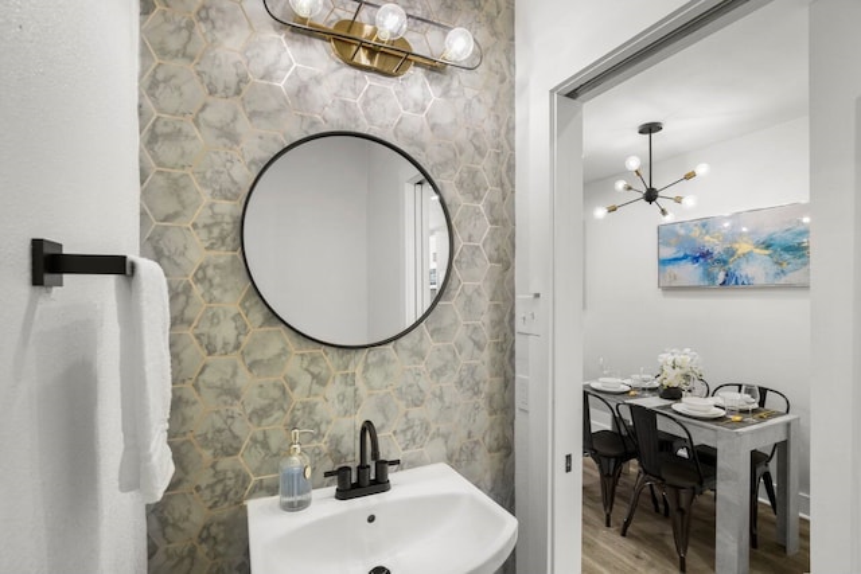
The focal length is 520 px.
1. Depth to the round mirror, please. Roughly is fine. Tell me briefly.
I'd estimate 1.4 m.
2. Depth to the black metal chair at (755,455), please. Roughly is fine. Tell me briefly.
I'd estimate 2.6 m.
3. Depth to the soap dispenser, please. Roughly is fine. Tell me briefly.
I'd estimate 1.3 m.
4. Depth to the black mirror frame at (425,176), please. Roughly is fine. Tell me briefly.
I'd estimate 1.5 m.
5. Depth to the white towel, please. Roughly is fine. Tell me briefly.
I'd estimate 0.8 m.
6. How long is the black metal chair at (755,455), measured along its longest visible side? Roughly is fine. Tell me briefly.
About 0.9 m, I think.
